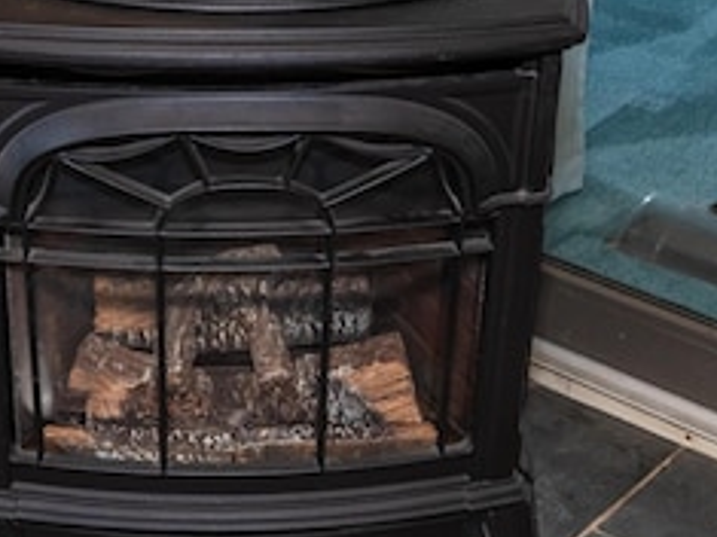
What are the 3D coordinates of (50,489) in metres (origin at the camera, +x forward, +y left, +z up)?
(1.74, 0.33, -0.24)

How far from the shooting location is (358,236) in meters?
1.67

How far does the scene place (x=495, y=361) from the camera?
1.73m

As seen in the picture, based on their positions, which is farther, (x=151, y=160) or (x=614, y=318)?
(x=614, y=318)

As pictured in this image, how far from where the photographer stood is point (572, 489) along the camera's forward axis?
213cm

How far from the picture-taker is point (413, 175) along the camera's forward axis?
5.34 ft

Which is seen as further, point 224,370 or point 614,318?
point 614,318

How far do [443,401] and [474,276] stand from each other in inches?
6.4

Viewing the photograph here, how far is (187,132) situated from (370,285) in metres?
0.31

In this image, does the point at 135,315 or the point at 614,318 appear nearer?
the point at 135,315

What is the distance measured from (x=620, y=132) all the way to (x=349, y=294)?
75 centimetres

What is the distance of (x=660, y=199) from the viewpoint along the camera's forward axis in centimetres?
235

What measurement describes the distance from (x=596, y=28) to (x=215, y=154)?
91cm

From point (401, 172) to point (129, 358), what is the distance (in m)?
0.38

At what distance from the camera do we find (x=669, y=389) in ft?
7.59

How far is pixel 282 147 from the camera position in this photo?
5.14 feet

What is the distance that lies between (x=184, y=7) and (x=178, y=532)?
564 mm

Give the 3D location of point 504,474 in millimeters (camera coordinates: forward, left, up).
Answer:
(1810, -159, -225)

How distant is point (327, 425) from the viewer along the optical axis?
178 centimetres

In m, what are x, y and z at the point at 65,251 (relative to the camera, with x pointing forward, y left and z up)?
(1.64, 0.30, 0.02)

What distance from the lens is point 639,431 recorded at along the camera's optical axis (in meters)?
2.27
